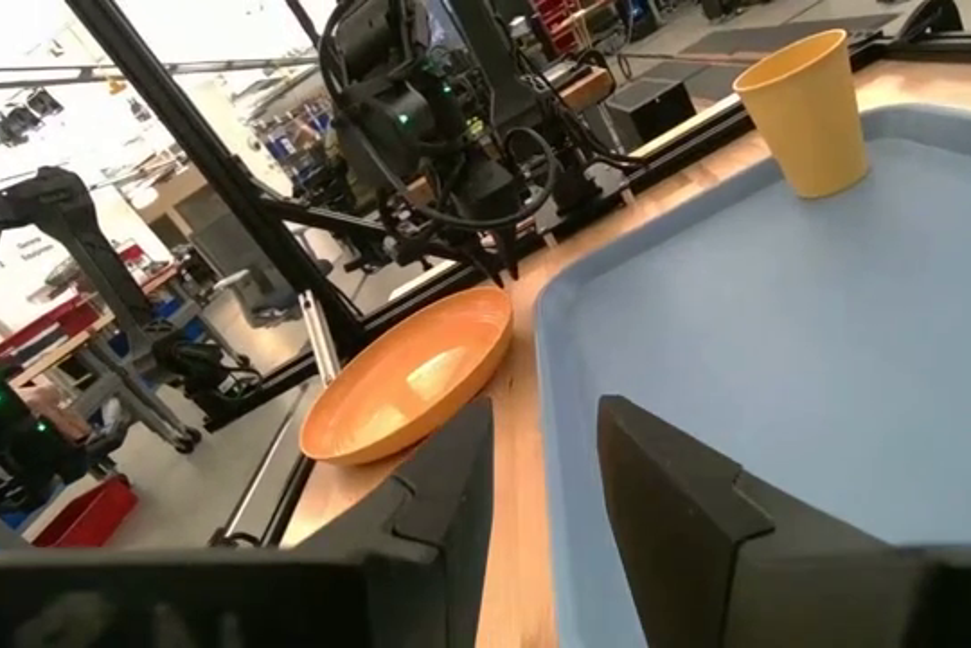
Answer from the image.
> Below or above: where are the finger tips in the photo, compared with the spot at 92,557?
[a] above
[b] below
[a] above
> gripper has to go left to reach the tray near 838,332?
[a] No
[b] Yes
[a] No
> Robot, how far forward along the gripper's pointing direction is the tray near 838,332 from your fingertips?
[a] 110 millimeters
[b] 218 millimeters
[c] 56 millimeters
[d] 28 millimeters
[b] 218 millimeters
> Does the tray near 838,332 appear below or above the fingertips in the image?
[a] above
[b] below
[a] above
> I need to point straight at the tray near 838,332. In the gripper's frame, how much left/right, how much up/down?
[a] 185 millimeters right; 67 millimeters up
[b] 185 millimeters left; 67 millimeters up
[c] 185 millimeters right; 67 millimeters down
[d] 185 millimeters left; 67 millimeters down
[c] 185 millimeters right; 67 millimeters down
